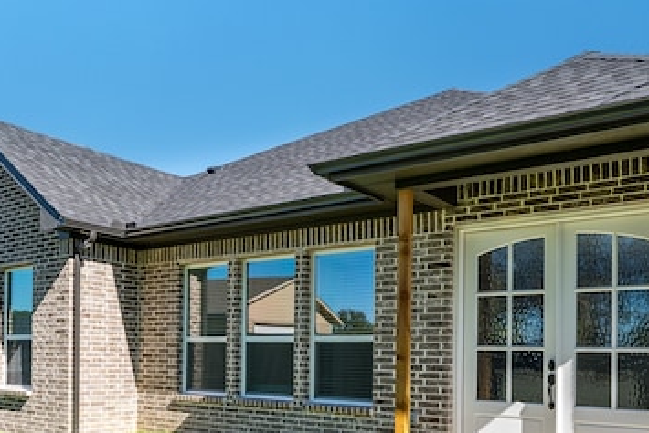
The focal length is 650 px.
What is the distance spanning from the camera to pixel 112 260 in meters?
9.69

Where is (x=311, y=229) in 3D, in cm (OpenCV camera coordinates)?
(-17, 17, 814)

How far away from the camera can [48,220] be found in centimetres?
913

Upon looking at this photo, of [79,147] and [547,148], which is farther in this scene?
[79,147]

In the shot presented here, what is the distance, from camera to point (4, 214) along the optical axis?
1040 cm

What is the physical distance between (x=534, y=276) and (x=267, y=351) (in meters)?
3.73

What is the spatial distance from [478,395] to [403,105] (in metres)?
6.15

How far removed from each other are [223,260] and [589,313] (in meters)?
4.95

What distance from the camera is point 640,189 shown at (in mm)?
5729

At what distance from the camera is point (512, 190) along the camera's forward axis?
6483 millimetres

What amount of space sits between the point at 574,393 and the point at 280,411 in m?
3.70

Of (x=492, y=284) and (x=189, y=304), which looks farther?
(x=189, y=304)

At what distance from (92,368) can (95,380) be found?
20 centimetres

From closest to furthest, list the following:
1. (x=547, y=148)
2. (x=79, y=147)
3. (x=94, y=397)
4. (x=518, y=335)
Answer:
1. (x=547, y=148)
2. (x=518, y=335)
3. (x=94, y=397)
4. (x=79, y=147)

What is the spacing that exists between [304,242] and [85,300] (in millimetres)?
3450

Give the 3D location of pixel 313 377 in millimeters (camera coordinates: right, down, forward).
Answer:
(-140, 2010, 7921)

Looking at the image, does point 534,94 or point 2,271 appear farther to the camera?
point 2,271

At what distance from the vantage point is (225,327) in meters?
8.97

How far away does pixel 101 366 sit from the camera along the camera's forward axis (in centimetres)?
924

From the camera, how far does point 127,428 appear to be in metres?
9.45

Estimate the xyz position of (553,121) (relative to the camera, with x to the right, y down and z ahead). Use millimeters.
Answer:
(1673, -686, 4866)

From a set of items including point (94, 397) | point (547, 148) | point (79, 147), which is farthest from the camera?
point (79, 147)

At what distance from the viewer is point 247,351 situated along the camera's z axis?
862 cm
